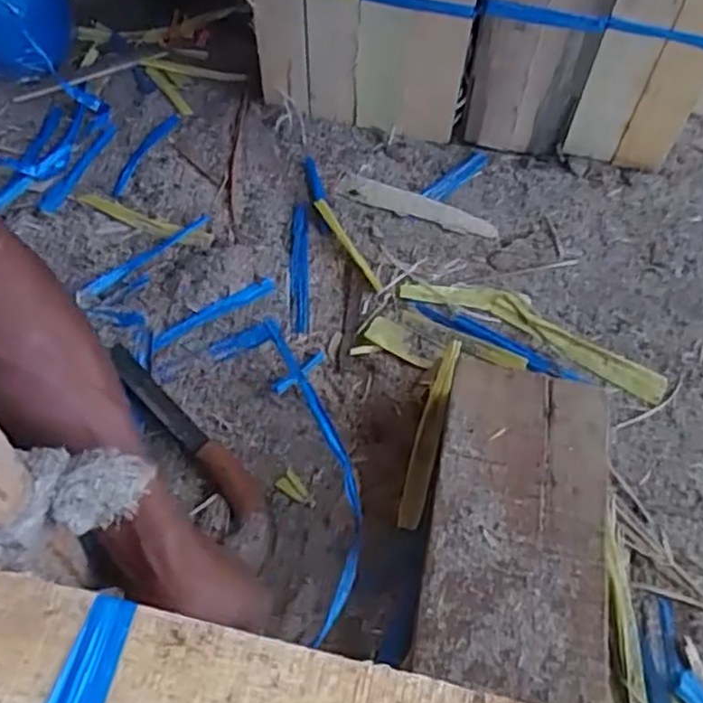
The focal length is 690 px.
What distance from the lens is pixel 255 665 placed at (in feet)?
1.068

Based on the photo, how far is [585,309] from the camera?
0.718m

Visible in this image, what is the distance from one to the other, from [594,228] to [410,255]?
0.704 feet

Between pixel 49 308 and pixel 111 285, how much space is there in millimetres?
338

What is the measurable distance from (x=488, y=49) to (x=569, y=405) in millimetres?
407

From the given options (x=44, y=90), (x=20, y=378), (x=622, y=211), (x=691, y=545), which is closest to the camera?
(x=20, y=378)

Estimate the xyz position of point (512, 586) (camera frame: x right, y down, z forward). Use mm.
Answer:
(110, 153, 506)

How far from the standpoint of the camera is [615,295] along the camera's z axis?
0.726 metres

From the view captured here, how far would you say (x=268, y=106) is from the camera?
865 millimetres

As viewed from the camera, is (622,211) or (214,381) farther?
(622,211)

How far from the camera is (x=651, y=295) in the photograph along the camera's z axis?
2.376ft

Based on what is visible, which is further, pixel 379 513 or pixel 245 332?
pixel 245 332

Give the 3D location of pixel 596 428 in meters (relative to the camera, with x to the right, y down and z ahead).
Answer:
(0.191, 0.055, 0.558)

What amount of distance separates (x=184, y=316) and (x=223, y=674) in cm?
43.5

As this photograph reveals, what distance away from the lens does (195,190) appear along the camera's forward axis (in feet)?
2.595

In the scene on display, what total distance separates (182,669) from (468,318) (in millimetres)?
460

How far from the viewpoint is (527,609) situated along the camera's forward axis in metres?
0.499

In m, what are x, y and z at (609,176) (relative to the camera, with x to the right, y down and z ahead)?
(0.313, -0.214, 0.810)

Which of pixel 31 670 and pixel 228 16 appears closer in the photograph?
pixel 31 670

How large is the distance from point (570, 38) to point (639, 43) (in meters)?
0.068

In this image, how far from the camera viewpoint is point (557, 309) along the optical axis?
2.356ft

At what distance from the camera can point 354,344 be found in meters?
0.695

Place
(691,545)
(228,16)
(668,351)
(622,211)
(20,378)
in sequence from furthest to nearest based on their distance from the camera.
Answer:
(228,16)
(622,211)
(668,351)
(691,545)
(20,378)
